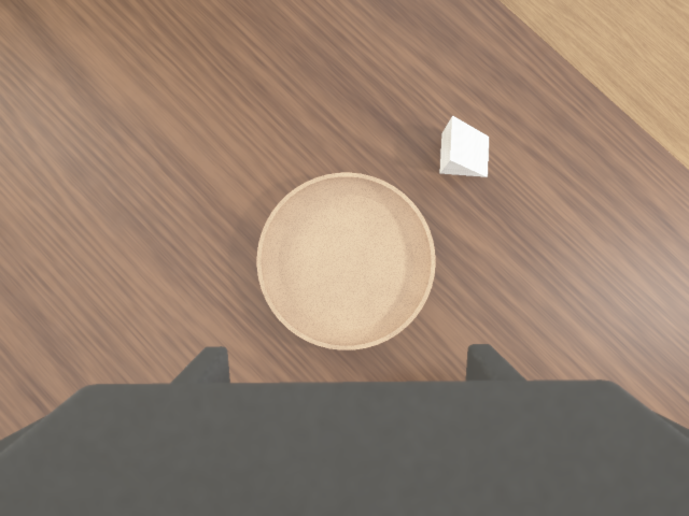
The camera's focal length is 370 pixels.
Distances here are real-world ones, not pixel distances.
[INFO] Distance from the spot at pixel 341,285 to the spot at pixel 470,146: 9.0 in
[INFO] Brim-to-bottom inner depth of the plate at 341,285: 0.8 in
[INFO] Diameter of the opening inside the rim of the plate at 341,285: 7.7 in
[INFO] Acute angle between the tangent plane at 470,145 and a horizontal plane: 38°
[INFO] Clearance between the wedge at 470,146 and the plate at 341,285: 2.3 in
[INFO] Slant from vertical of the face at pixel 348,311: 90°
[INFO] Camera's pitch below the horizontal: 84°
